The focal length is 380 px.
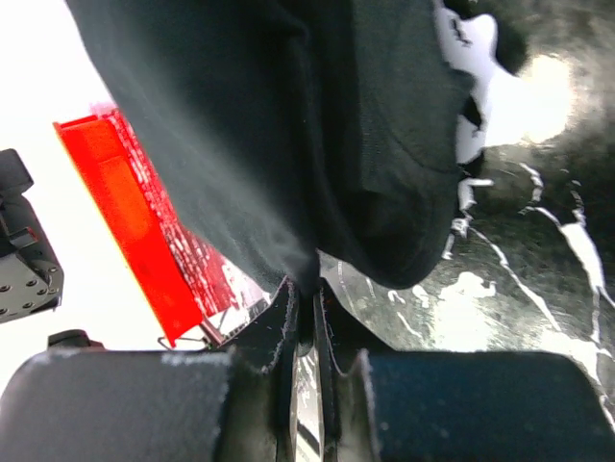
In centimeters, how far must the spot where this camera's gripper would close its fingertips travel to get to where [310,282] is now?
2.2

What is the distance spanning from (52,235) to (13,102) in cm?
27.0

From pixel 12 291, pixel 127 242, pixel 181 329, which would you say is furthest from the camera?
pixel 181 329

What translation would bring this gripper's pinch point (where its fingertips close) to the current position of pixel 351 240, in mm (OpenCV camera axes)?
(17, -17, -6)

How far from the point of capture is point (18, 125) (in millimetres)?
730

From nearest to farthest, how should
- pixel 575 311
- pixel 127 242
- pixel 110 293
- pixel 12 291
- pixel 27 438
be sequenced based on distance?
pixel 27 438
pixel 575 311
pixel 12 291
pixel 127 242
pixel 110 293

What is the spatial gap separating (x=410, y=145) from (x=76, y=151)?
0.599 m

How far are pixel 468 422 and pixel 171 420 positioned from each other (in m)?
0.026

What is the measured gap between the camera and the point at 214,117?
0.413 ft

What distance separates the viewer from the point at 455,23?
89mm

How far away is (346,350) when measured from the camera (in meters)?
0.081

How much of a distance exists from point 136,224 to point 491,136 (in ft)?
2.094

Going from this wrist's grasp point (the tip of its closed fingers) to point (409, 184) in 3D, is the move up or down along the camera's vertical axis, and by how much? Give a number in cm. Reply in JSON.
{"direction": "up", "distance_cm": 3.5}

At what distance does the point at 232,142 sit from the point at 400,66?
0.059m

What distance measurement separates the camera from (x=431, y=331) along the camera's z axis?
152 mm

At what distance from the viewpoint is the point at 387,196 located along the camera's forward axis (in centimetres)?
12.6

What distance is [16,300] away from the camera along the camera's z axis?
240 millimetres

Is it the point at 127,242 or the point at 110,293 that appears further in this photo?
the point at 110,293

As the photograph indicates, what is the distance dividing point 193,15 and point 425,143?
0.084 meters

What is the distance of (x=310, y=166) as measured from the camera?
13.6 centimetres

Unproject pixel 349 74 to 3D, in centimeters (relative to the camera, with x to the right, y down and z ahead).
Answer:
(1.2, -4.9, 11.4)

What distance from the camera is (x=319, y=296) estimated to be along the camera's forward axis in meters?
0.124

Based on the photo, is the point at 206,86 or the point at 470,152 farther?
the point at 206,86

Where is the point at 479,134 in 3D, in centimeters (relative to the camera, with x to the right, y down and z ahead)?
(4.4, -2.6, 9.7)

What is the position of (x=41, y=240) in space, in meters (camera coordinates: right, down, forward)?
(-0.177, 0.003, 0.245)

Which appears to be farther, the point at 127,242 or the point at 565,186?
the point at 127,242

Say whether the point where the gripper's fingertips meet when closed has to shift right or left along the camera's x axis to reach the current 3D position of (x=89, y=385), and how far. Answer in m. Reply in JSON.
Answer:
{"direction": "left", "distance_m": 0.017}
